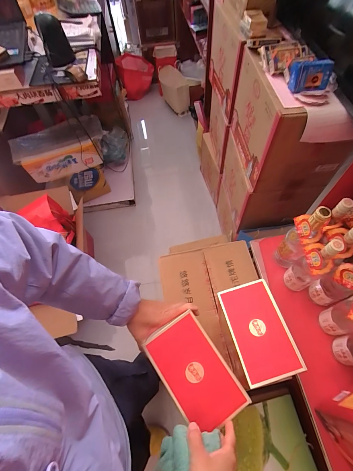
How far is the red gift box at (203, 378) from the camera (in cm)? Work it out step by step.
Endpoints: (162, 326), (226, 421)
Real size ≈ 20.4 cm
Size in the image = √((226 - 162)² + (421 - 326)²) = 115 px
Focal length ≈ 240 px
Depth = focal length × real size / size in the image = 240 × 20.4 / 115 = 42.6 cm
